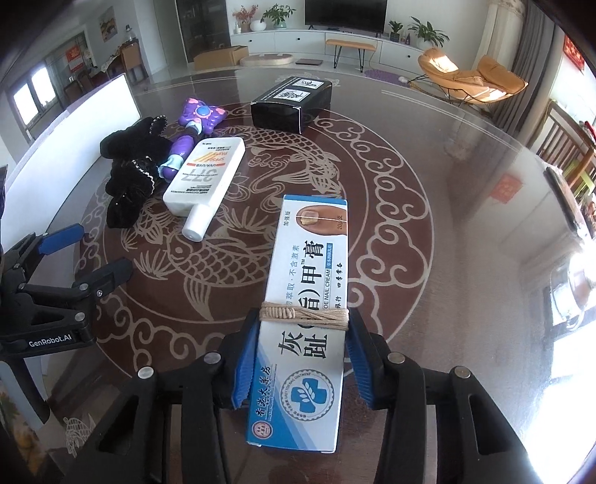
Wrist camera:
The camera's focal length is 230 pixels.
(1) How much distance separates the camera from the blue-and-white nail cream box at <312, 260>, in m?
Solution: Looks like 0.124 m.
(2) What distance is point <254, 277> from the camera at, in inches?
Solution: Around 5.8 in.
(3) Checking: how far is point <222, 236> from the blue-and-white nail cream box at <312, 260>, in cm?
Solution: 7.7 cm
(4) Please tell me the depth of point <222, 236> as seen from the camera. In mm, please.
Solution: It's about 162 mm away.
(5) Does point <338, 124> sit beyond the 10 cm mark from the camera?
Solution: Yep
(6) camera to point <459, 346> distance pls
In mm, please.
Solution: That's 121 mm.
